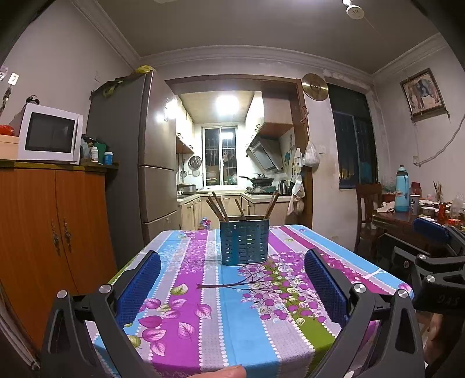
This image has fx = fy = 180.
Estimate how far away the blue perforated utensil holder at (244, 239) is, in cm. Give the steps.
Physical span ≈ 14.1 cm
Opposite edges: (220, 241), (267, 239)
Apparent span = √((267 − 220)² + (241 − 239)²) = 47 px
Depth = focal length × physical span / apparent span = 180 × 14.1 / 47 = 54.0 cm
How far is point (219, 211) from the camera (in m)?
0.505
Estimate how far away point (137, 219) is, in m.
0.993
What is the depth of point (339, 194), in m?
1.705
